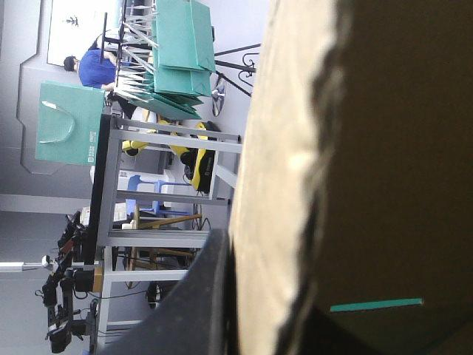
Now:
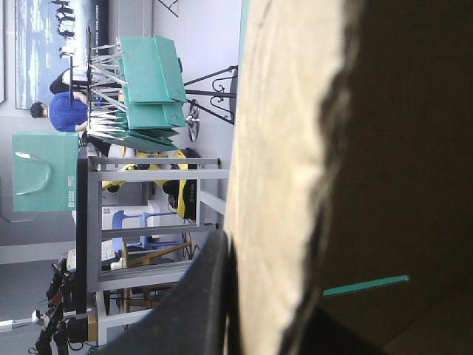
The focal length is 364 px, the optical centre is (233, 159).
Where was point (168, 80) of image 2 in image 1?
[199, 47]
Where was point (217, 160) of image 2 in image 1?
[237, 136]
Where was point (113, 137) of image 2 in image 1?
[138, 98]
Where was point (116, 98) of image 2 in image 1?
[145, 60]
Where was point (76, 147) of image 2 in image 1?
[101, 104]
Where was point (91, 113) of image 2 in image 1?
[119, 72]
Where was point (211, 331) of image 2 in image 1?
on the gripper
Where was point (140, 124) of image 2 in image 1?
[166, 88]
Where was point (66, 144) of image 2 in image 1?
[92, 99]
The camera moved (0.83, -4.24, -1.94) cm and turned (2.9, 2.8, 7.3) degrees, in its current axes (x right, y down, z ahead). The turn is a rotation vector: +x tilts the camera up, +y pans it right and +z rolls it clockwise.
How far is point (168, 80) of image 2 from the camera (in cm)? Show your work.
Same point in image 1: (199, 47)
Lens distortion: small
Corrected for the turn = (199, 47) rotated by (-2.9, -2.8, -7.3) degrees = (169, 72)
Disparity in y = 72 - 80 = -8 px, too small to triangulate
Depth: about 234.6 cm
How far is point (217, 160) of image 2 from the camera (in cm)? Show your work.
Same point in image 1: (237, 136)
Lens distortion: small
Corrected for the turn = (237, 136) rotated by (-2.9, -2.8, -7.3) degrees = (217, 155)
Disparity in y = 155 - 160 = -5 px, too small to triangulate
Depth: about 339.7 cm
